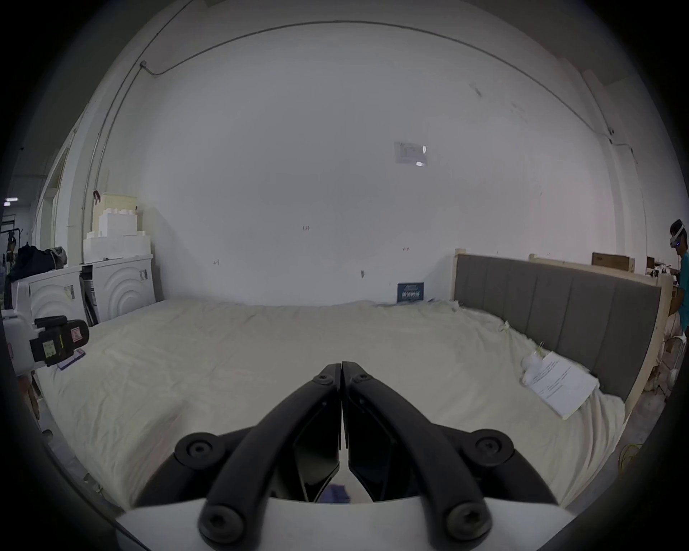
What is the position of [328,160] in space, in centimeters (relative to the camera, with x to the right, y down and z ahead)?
(-10.3, -72.2, 114.3)

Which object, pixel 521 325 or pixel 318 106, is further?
pixel 318 106

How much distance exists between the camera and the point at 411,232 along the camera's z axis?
1.216 meters

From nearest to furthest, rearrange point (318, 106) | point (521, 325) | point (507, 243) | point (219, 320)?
point (521, 325), point (219, 320), point (318, 106), point (507, 243)

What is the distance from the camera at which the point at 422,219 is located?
120.5cm

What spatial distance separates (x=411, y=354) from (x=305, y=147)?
4.213 feet

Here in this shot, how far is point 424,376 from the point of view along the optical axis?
1.583ft

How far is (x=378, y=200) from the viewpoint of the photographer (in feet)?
3.889

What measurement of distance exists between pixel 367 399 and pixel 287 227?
1.237 meters

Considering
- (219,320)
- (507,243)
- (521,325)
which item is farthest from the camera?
(507,243)

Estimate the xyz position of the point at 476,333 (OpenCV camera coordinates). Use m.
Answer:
(0.502, 0.220, 0.655)

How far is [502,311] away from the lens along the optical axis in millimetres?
689

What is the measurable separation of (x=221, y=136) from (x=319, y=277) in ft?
4.219

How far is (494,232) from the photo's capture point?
4.004ft

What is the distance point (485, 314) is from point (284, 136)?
1.542 meters

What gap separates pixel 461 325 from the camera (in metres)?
0.750

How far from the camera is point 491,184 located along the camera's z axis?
1166mm

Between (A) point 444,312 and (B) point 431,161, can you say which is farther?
(B) point 431,161

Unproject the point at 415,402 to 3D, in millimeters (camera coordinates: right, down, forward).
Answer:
(161, 290, 392)

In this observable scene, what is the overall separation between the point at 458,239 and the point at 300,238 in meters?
1.039

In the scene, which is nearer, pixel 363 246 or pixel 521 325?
pixel 521 325

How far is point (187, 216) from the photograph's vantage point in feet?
3.832

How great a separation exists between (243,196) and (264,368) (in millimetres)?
1103
